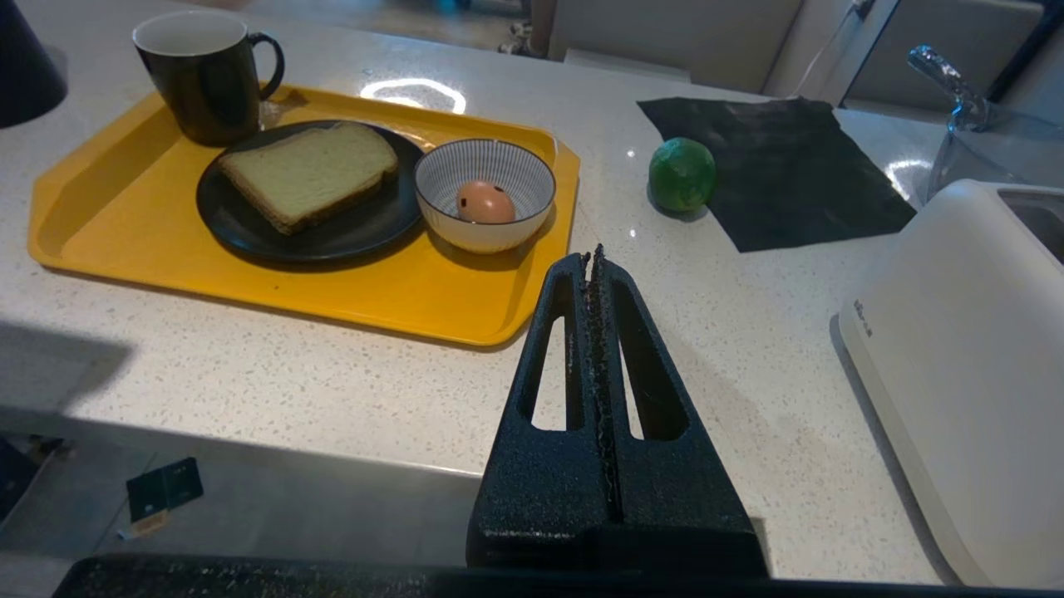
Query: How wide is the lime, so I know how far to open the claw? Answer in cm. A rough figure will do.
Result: 6cm.
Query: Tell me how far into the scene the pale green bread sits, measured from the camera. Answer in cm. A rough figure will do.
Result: 47cm.
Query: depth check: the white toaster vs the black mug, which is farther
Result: The black mug.
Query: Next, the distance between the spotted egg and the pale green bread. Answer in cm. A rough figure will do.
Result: 17cm.
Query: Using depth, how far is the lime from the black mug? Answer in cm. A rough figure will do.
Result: 44cm.
